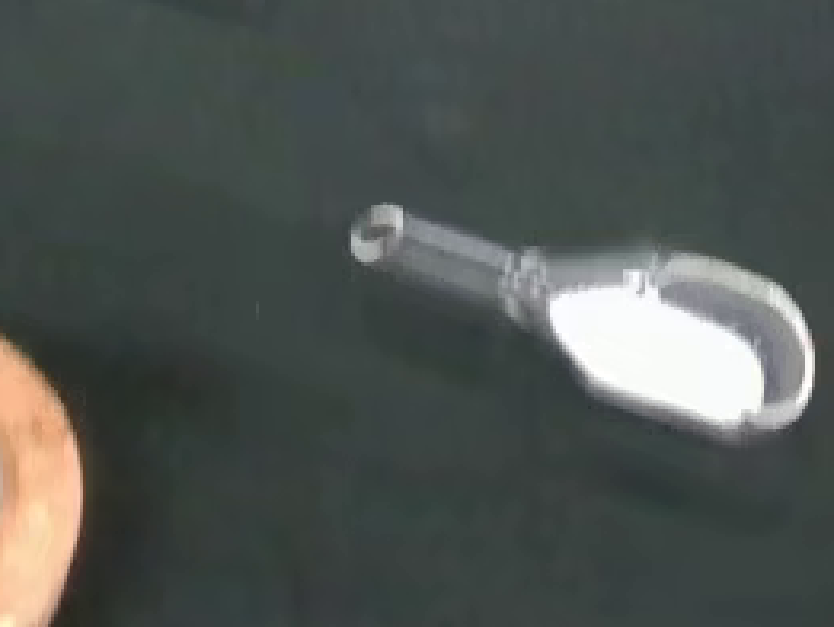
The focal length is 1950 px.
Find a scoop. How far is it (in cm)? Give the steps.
Location: (672, 337)
Opposite edges: (357, 225), (810, 383)
Size in the image = √((810 - 357)² + (383 - 225)²) = 480 px
Physical size ≈ 10.7 cm
Distance from the camera = focal length × physical size / size in the image = 1950 × 10.7 / 480 = 43.5 cm
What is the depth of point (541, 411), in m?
0.430
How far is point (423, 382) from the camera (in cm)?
42.4
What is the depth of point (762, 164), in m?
0.482
